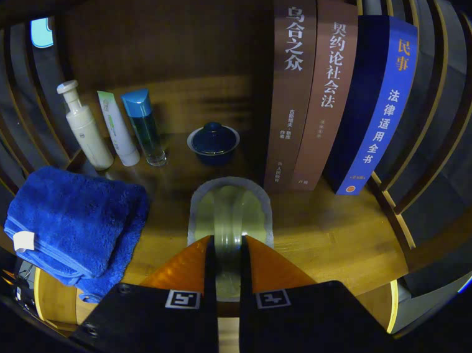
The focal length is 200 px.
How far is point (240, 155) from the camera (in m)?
0.342
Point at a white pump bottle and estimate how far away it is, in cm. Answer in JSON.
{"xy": [84, 125], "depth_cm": 25.4}
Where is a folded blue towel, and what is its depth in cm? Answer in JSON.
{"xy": [75, 223], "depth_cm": 16.0}
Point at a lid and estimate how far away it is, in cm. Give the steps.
Location: (213, 142)
Edges: (191, 138), (237, 138)
Size in pixels = 237 - 191 = 46 px
True size ≈ 6.7 cm
Depth = focal length * true size / size in pixels = 200 * 6.7 / 46 = 29.1 cm
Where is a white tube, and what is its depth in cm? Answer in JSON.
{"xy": [117, 129], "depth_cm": 27.2}
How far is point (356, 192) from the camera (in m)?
0.250
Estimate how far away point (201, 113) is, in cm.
37.3
